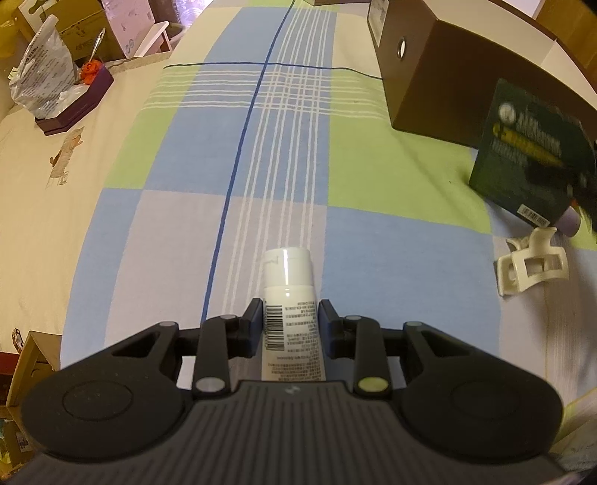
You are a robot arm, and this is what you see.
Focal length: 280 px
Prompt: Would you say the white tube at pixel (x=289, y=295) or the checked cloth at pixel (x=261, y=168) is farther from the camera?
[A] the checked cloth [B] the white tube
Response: A

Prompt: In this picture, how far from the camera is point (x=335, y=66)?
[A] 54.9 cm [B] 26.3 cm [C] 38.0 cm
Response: B

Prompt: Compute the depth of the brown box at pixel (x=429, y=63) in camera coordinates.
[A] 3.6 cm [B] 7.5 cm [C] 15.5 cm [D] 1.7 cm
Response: C

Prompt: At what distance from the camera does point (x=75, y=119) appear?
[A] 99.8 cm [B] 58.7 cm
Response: B

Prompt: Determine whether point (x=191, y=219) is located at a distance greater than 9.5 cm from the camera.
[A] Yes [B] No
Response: A

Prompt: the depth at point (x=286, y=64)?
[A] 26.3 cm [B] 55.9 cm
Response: A

